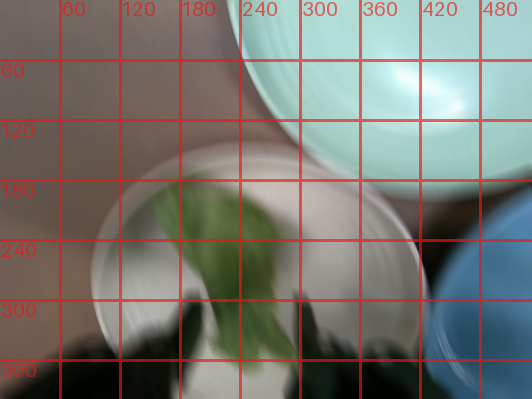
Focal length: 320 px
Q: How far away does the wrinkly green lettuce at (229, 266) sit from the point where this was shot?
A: Approximately 14.9 cm.
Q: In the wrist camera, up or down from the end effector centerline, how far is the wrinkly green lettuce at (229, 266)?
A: Target offset 3.4 cm up.
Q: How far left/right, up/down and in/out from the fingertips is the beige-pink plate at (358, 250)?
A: 6.2 cm right, 3.2 cm up and 2.7 cm forward, relative to the hand.
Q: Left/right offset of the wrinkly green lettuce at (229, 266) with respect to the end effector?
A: My estimate is 0.8 cm left.
